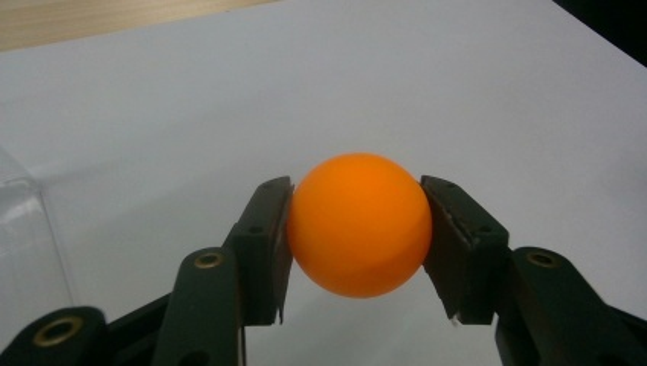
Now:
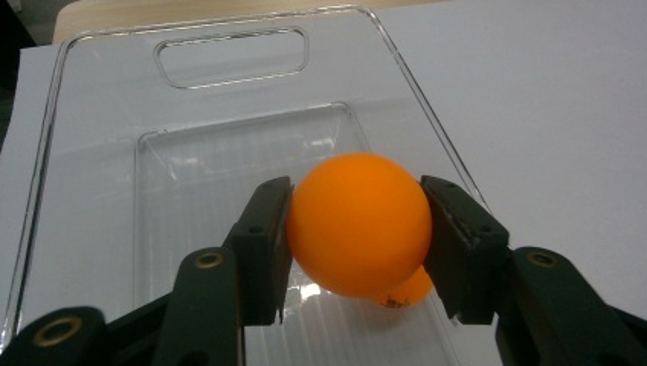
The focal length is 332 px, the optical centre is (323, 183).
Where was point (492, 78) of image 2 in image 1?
[246, 107]
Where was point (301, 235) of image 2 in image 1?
on the gripper
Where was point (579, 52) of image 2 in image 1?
[346, 62]
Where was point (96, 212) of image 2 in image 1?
out of view
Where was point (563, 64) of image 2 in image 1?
[329, 78]
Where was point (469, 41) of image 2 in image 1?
[223, 64]
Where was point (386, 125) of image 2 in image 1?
[96, 198]
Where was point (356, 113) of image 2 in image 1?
[51, 189]
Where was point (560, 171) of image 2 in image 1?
hidden
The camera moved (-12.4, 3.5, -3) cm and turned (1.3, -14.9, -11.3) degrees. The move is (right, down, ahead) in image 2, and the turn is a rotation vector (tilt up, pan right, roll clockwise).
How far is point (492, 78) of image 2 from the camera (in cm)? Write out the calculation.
Match in image 1: (246, 107)
Lens distortion: small
Without the rotation = (246, 107) rotated by (-1.3, 14.9, 11.3) degrees = (348, 111)
Shift in x = 348 - 492 = -144 px
Pixels from centre = 348 - 323 = 25 px
Depth = (focal length × move right - pixels from centre × move ahead) / shift = (332 × (-12.4) - 25 × (-3)) / (-144) = (-4116.8 - (-75)) / (-144) = -4041.8 / (-144) = 28.1 cm
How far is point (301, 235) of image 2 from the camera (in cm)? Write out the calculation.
Match in image 1: it moves with the camera, so can't triangulate
Depth by eye ≈ 8.2 cm
